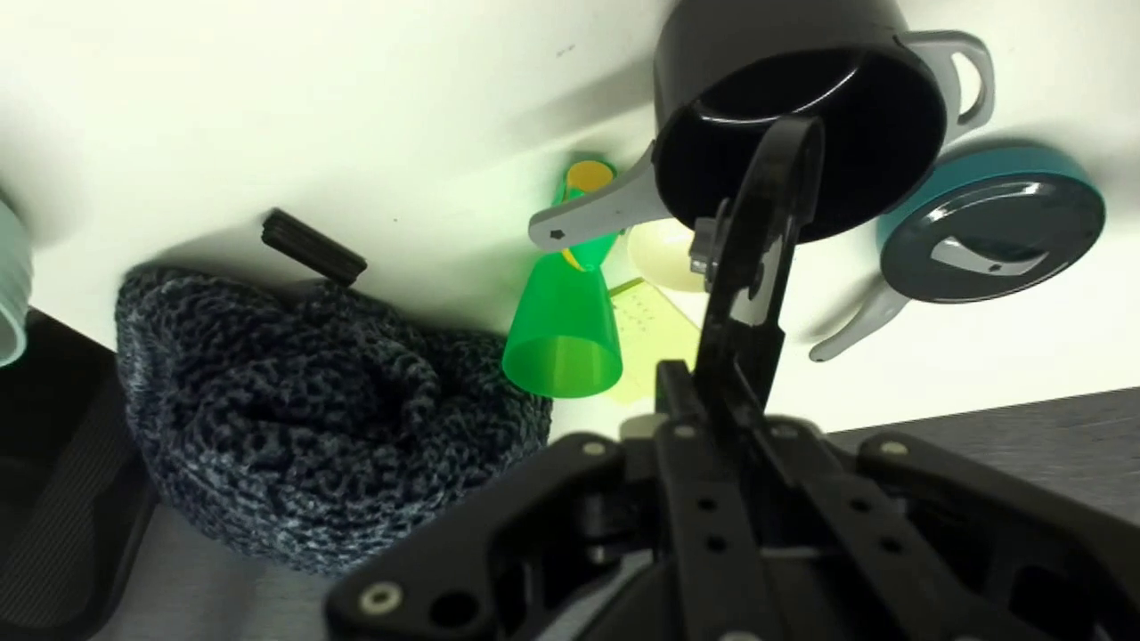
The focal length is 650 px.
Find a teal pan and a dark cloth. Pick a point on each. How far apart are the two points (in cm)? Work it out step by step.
Teal pan: pixel (988, 237), depth: about 37.2 cm
Dark cloth: pixel (330, 427), depth: about 40.8 cm
Difference across the image: about 40.3 cm
Depth difference = 40.8 - 37.2 = 3.6 cm
Distance = sqrt(difference across the image^2 + depth difference^2) = sqrt(40.3^2 + 3.6^2) = 40.5 cm
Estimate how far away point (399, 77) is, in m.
0.343
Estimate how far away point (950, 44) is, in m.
0.232
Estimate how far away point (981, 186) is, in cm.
34.9
